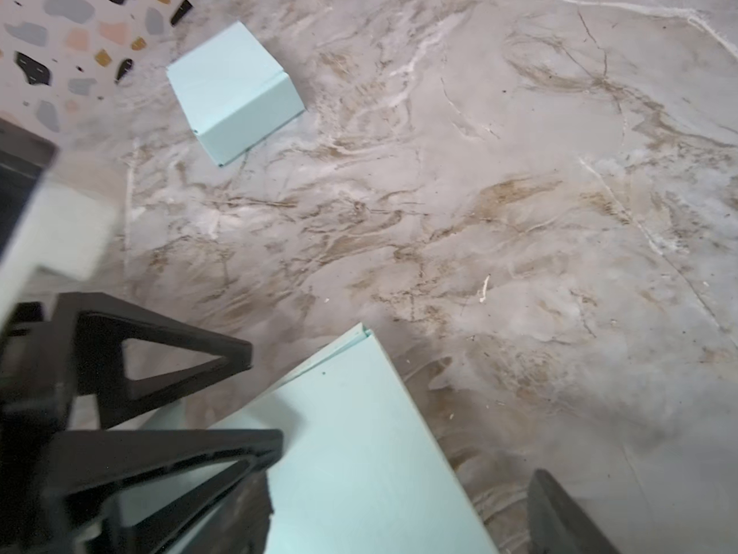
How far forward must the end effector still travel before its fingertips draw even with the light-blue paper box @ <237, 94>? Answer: 344 mm
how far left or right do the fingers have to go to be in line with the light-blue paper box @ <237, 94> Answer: left: 150 mm
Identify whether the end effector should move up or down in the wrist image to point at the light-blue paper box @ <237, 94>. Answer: up
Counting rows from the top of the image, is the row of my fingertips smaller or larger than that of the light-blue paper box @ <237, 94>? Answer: larger
